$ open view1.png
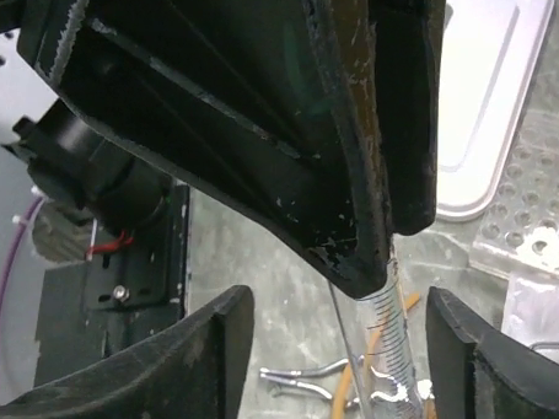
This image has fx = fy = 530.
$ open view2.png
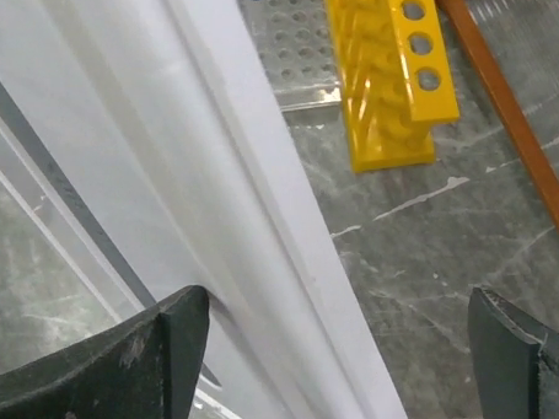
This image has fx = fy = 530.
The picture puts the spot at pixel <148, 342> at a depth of 12 centimeters.
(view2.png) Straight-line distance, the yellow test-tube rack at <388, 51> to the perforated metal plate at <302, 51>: 12 centimeters.
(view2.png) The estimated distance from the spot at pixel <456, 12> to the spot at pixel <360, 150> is 17 centimeters.
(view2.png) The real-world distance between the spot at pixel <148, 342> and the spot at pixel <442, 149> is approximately 43 centimeters.
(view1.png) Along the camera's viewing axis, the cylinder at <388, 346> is 14 centimeters out.
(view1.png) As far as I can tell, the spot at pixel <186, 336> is 11 centimeters from the camera.
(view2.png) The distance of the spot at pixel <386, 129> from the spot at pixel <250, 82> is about 40 centimeters.
